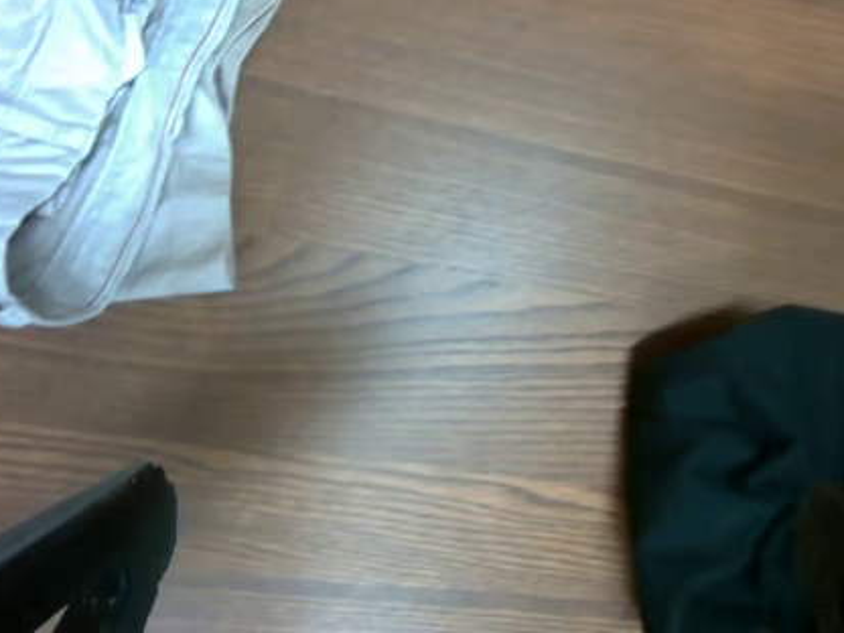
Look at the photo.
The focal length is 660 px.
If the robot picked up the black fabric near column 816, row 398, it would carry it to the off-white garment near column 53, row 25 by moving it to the left in the frame.
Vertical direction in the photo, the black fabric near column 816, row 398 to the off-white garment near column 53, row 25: up.
